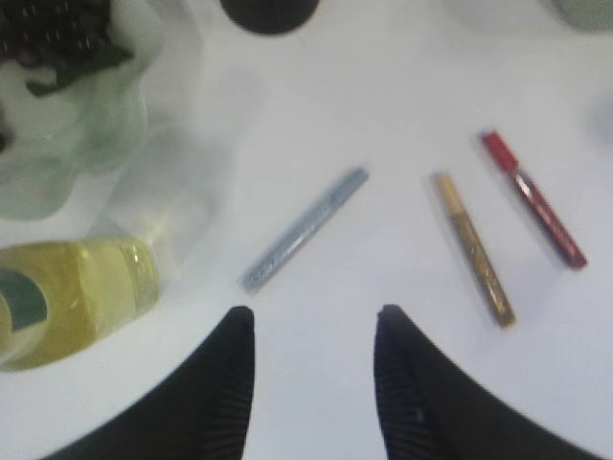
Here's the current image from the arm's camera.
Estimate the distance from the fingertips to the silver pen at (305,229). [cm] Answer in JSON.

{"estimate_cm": 23.5}

